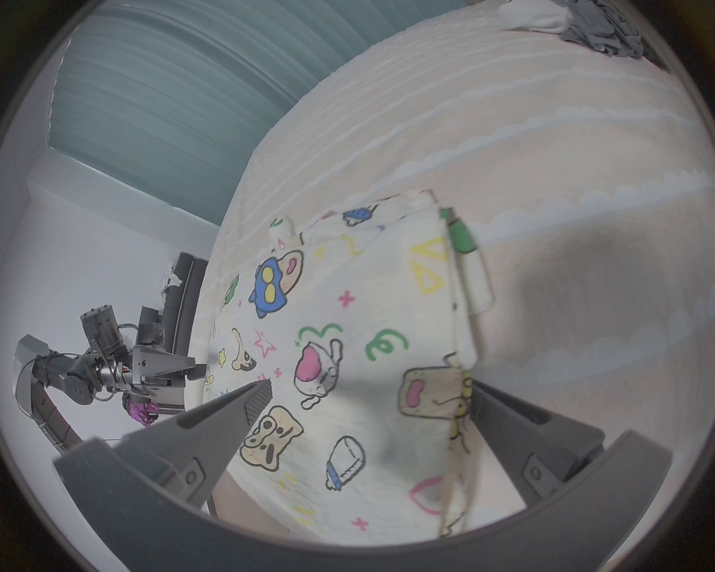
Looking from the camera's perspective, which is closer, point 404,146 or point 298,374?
point 298,374

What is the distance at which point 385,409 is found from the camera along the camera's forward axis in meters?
0.09

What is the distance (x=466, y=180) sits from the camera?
0.356ft

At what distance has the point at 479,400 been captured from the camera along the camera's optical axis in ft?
0.21

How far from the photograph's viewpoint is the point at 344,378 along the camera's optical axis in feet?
0.33

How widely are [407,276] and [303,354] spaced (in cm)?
8.3

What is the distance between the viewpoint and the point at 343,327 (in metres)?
0.10

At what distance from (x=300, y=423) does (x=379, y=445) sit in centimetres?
6.4

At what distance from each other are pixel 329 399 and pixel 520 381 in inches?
4.09

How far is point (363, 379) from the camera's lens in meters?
0.10

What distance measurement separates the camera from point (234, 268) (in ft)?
1.14

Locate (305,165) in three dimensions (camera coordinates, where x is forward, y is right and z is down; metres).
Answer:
(0.287, -0.086, -0.204)

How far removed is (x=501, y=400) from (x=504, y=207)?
0.325 ft

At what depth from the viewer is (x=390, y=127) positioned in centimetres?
17.9

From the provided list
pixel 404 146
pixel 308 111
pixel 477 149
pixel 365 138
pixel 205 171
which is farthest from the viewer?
pixel 205 171

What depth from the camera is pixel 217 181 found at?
4.663ft

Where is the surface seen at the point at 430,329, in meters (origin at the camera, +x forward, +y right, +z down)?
(0.080, 0.032, 0.019)

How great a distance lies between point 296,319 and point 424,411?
0.291 ft

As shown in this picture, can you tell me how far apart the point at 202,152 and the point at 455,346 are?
79.99 inches

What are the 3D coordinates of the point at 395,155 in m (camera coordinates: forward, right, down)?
(0.158, 0.036, -0.123)

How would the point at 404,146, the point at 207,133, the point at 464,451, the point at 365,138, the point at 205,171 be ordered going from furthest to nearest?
the point at 205,171 → the point at 207,133 → the point at 365,138 → the point at 404,146 → the point at 464,451

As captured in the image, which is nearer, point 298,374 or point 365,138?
point 298,374

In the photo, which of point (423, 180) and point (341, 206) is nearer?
point (423, 180)
